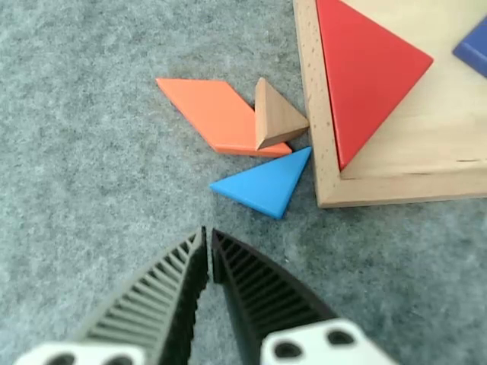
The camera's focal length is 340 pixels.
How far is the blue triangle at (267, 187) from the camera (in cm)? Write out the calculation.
Actual span: about 2.5 cm
Edges: (259, 165), (280, 218)
Span in pixels = sqrt((280 - 259)^2 + (218 - 165)^2) = 57 px
Distance = focal length * actual span / span in pixels = 340 * 2.5 / 57 = 14.9 cm
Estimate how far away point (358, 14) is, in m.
0.161
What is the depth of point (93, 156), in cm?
16.9
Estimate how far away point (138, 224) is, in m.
0.158
